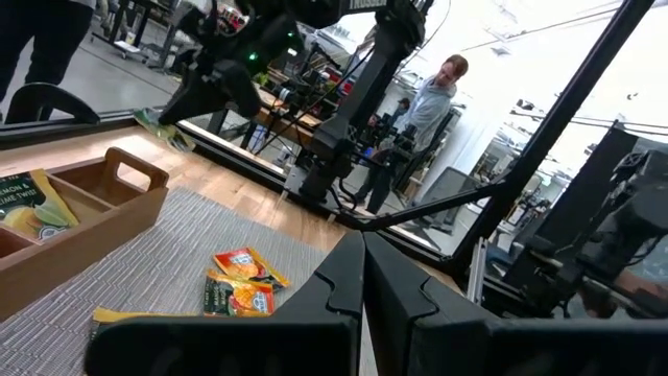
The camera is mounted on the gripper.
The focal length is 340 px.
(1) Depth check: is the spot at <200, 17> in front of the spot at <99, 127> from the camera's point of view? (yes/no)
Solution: Yes
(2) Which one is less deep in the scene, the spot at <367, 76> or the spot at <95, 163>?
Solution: The spot at <95, 163>
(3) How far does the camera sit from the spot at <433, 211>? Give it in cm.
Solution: 70.9 centimetres
